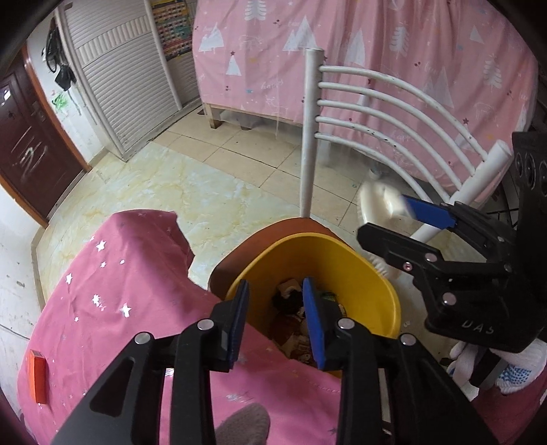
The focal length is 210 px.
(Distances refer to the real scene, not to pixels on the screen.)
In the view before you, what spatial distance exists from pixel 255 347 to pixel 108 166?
222.6cm

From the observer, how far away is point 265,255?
0.963ft

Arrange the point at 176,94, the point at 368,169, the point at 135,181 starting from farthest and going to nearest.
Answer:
1. the point at 176,94
2. the point at 135,181
3. the point at 368,169

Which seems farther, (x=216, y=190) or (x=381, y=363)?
(x=216, y=190)

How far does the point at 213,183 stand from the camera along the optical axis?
124.1 centimetres

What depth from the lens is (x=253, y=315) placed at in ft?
1.182

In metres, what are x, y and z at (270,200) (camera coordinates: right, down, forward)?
(-0.022, -0.181, 1.145)

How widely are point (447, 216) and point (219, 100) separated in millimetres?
1538

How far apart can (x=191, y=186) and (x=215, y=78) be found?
2.531 ft

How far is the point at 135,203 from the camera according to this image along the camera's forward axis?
1223mm

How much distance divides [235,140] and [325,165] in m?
0.701

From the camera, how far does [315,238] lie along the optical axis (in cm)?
30.5

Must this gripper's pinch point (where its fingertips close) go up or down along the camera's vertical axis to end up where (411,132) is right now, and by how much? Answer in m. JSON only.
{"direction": "up", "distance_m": 0.194}

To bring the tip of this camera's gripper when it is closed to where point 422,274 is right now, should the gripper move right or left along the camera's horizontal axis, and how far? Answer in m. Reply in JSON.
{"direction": "right", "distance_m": 0.072}

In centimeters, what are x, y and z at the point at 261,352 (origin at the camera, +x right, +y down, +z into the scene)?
(-1.2, 10.8, 17.1)

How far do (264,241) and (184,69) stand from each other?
6.623 feet

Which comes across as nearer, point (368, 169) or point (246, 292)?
point (246, 292)

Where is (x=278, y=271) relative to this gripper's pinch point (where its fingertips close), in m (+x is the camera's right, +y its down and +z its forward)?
(0.007, 0.032, 0.233)

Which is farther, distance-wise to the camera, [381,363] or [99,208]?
[99,208]

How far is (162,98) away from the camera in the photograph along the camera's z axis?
1423mm

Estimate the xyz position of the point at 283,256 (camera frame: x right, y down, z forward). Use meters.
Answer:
(0.014, 0.036, 0.332)

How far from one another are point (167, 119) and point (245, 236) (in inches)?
60.23

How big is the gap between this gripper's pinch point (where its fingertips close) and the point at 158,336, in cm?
11.2

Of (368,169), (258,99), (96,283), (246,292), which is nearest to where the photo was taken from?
(246,292)

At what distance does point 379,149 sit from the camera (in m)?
0.912

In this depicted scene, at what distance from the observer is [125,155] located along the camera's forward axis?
1.443m

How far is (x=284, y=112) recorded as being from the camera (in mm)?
1093
